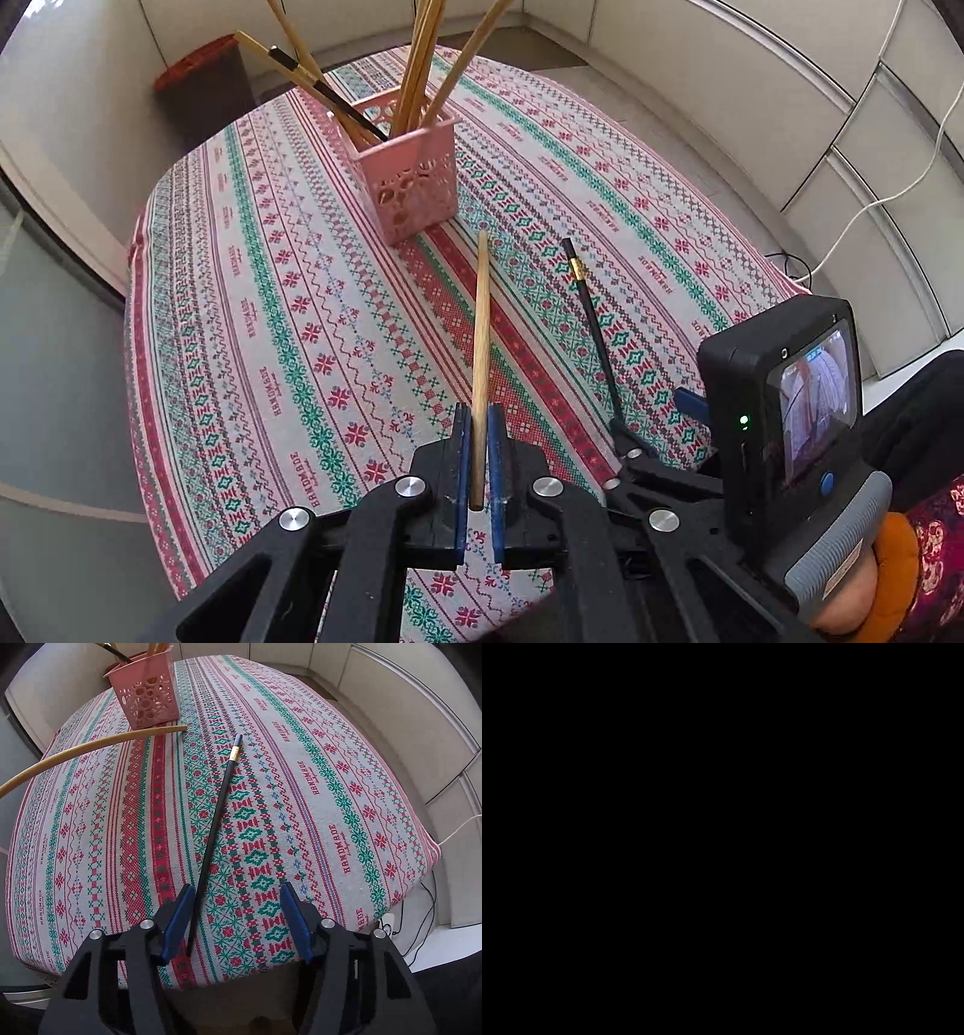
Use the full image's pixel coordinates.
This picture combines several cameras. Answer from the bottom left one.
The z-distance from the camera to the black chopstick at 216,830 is 13.9 cm.
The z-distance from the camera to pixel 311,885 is 12.6 cm.
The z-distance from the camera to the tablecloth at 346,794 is 15.4 cm.
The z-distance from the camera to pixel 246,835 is 13.9 cm.
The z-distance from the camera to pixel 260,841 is 13.7 cm.
